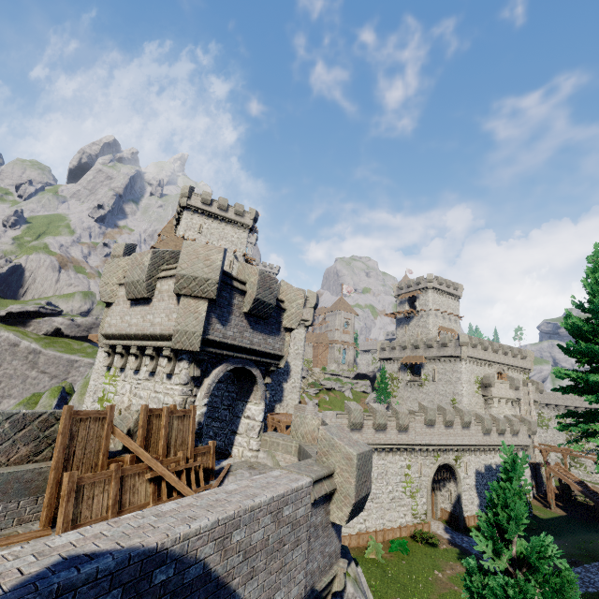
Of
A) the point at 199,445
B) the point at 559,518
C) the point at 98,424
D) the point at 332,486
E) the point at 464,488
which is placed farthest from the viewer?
the point at 559,518

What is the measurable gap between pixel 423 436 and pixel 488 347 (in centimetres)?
2879

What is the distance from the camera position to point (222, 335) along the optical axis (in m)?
10.7

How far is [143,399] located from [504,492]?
11343 mm

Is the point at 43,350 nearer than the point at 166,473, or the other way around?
the point at 166,473

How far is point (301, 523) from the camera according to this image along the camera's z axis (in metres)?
6.84

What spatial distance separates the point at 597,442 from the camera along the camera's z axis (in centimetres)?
1264

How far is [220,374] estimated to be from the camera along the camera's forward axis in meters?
10.8

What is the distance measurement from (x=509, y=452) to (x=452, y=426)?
29876 millimetres

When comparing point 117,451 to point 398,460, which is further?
point 398,460

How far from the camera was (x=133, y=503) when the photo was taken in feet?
22.7

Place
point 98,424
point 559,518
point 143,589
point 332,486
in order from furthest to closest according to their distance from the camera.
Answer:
point 559,518
point 332,486
point 98,424
point 143,589

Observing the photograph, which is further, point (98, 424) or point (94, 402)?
point (94, 402)

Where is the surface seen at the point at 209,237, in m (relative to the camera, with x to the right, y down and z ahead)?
(-13.34, -9.20, 44.25)

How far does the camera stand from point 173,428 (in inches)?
338

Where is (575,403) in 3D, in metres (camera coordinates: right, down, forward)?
(57.55, 21.79, 62.53)

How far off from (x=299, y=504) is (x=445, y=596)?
2370cm

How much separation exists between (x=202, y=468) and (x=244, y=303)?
224 inches

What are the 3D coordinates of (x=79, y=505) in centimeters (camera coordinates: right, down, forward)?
(-441, 413, 599)

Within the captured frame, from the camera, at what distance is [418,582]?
72.6 feet

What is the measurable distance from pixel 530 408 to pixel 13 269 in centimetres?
11327

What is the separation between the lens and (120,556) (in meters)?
3.61

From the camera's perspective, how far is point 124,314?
11797 mm
